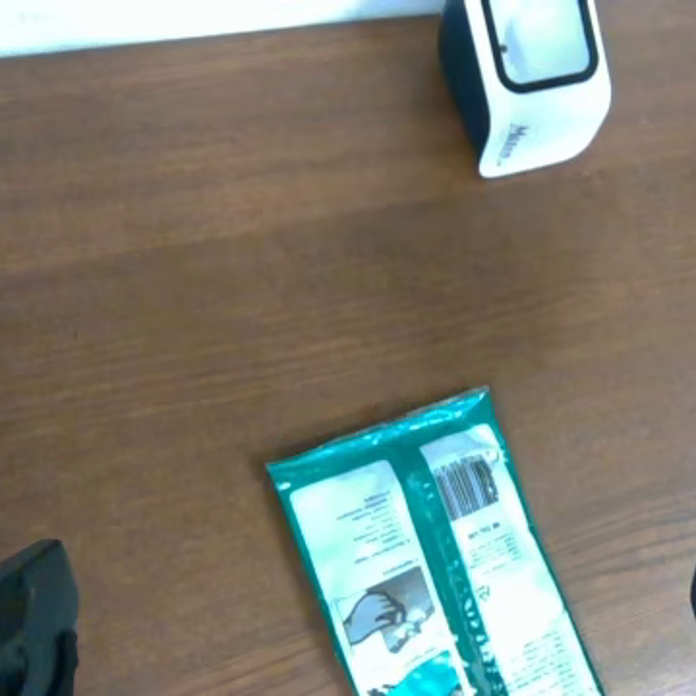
The real-world width of the barcode is close to 0.033 m.
From where the picture was taken, the barcode is about 0.368 m away.
